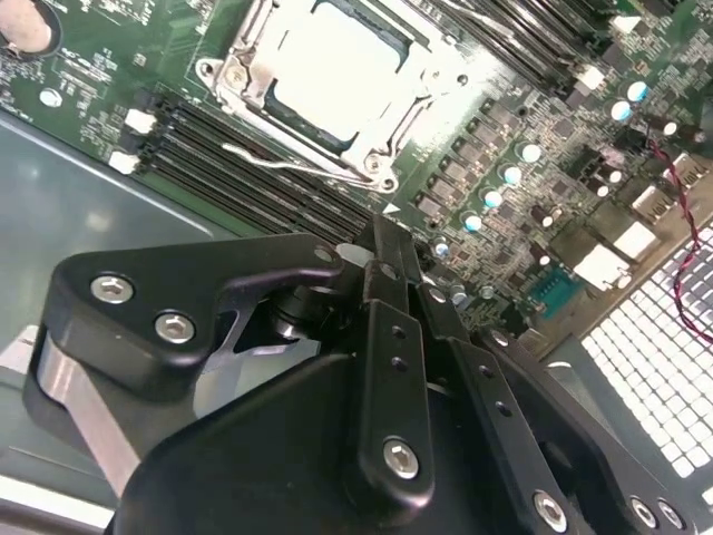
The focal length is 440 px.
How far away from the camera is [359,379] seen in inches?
3.07

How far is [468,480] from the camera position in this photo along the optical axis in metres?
0.072

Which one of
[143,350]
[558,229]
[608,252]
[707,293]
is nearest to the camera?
[143,350]

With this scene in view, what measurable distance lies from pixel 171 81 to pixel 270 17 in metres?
0.052

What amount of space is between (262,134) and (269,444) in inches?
6.52

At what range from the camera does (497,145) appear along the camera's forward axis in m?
0.207

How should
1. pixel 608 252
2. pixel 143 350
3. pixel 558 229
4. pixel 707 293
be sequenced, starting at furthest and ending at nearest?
pixel 558 229
pixel 608 252
pixel 707 293
pixel 143 350

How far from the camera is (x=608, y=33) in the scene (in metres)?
0.175

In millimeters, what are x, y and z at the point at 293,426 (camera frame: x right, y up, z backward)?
(-9, -25, -68)

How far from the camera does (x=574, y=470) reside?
3.56 inches

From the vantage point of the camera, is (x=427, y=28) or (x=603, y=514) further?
(x=427, y=28)

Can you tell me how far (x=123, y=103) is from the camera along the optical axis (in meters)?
0.194

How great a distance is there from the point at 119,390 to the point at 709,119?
0.256 m

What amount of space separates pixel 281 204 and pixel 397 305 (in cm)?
12.6

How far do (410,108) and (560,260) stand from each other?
0.366 ft

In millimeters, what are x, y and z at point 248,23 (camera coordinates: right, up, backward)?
(-43, 97, -176)

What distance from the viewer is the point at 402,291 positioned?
116mm

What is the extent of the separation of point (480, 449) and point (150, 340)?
0.185 ft

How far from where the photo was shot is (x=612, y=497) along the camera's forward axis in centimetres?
7.9

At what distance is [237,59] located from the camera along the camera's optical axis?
0.182 m

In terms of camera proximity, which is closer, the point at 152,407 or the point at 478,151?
the point at 152,407

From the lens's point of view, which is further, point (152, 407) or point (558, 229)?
point (558, 229)

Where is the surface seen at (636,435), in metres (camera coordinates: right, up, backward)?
(0.112, -0.068, -0.174)
